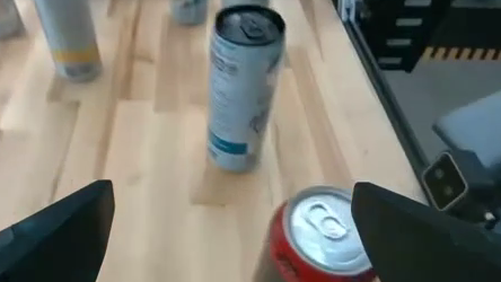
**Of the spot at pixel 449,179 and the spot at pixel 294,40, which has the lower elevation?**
the spot at pixel 294,40

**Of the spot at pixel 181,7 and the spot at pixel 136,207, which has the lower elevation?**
the spot at pixel 136,207

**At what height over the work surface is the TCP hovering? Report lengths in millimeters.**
215 mm

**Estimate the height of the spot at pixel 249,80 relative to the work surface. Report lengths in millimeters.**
124 mm

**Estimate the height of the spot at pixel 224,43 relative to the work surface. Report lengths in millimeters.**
151 mm

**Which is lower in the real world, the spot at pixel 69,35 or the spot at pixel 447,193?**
the spot at pixel 447,193

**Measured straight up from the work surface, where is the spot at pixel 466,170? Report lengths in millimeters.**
53 mm

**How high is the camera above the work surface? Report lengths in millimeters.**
310 mm

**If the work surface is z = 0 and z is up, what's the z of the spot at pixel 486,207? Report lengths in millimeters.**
41 mm

